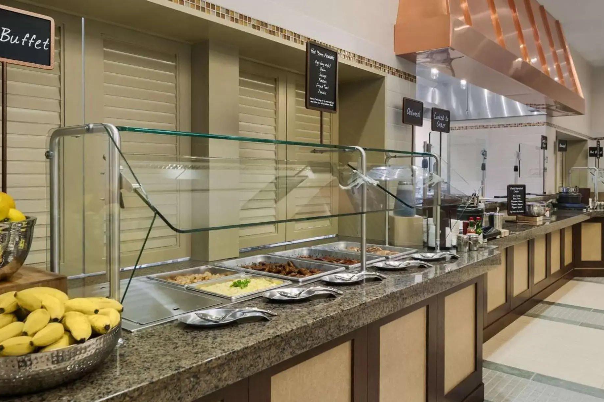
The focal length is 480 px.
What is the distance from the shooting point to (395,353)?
83.1 inches

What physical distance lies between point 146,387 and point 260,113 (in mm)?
2731

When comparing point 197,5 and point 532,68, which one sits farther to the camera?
point 532,68

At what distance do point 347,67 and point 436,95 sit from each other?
2798 millimetres

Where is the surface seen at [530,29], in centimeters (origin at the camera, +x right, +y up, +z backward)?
(299, 224, -612)

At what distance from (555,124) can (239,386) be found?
8.45 meters

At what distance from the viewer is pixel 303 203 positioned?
6.54 feet

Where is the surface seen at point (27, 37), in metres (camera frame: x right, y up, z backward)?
(-0.91, 0.54, -1.59)

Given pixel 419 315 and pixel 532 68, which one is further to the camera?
pixel 532 68

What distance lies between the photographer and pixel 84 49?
258 cm

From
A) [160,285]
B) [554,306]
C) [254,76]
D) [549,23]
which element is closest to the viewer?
[160,285]

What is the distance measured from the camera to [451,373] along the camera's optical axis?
2.61 metres

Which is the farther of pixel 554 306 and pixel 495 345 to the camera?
pixel 554 306

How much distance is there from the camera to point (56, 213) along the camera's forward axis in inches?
65.9

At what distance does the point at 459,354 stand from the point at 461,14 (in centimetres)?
315

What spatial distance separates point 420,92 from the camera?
5.82 metres

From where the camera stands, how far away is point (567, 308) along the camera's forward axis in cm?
511

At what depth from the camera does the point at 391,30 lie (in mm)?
4272

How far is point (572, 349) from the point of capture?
153 inches

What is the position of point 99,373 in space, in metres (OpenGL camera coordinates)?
(-0.48, -0.41, -1.17)

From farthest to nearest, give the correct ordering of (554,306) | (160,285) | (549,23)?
1. (549,23)
2. (554,306)
3. (160,285)

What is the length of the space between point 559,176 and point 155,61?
9111 mm

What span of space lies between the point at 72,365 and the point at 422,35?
386 centimetres
